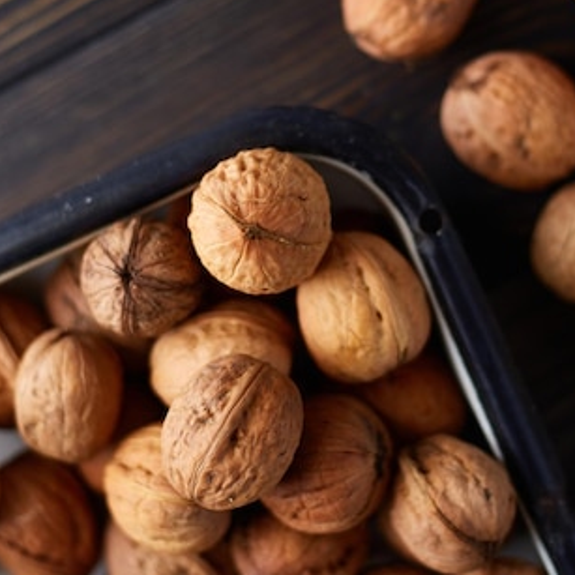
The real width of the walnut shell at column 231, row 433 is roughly 3.7 cm.
